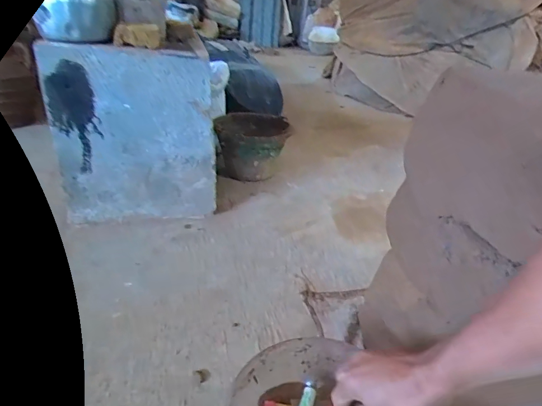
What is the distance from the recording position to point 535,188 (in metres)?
0.383

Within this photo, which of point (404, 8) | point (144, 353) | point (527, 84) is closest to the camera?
point (527, 84)

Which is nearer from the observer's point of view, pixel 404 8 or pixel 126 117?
pixel 126 117

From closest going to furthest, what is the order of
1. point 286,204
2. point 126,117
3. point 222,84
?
1. point 126,117
2. point 286,204
3. point 222,84

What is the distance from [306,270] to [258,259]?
0.369 ft

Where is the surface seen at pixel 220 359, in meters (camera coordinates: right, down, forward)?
(-0.084, 0.262, 0.658)

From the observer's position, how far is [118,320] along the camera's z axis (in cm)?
72.3

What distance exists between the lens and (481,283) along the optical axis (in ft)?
1.492

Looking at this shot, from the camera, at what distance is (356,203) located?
1169 millimetres

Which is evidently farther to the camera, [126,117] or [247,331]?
[126,117]

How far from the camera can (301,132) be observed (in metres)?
1.697

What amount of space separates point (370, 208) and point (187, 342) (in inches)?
26.55

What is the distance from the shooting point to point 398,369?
41.3 cm

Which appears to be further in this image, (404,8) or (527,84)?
(404,8)

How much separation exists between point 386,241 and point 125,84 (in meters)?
0.719

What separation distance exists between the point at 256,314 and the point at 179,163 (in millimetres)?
420

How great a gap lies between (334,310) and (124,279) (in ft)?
1.441

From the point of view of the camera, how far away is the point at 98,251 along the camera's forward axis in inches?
35.28

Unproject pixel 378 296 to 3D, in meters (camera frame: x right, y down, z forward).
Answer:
(0.187, 0.164, 0.687)

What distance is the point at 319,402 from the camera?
0.561 meters

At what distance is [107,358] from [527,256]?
621mm

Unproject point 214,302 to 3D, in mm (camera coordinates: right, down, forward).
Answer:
(-111, 196, 774)

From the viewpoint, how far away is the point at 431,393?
1.247 feet
